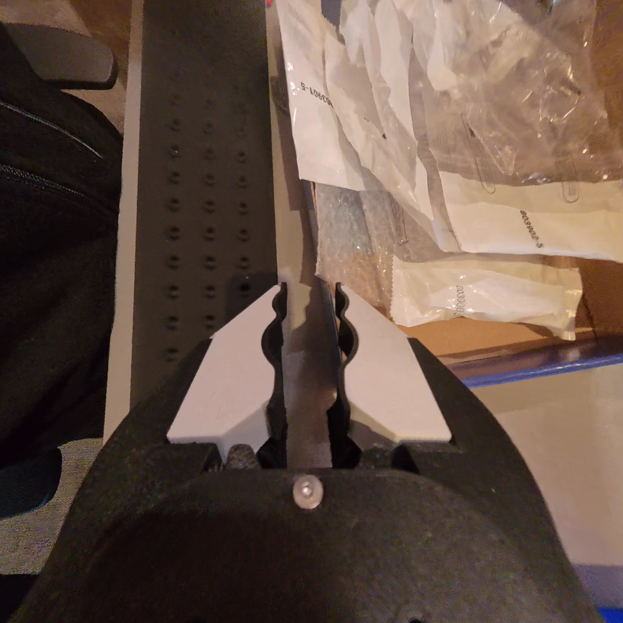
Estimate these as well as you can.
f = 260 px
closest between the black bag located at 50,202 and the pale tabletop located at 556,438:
black bag
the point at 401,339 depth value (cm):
9.3
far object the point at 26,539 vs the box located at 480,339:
point at 26,539
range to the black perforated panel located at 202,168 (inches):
7.8
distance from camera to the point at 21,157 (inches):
6.4
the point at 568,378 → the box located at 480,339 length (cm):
8.0
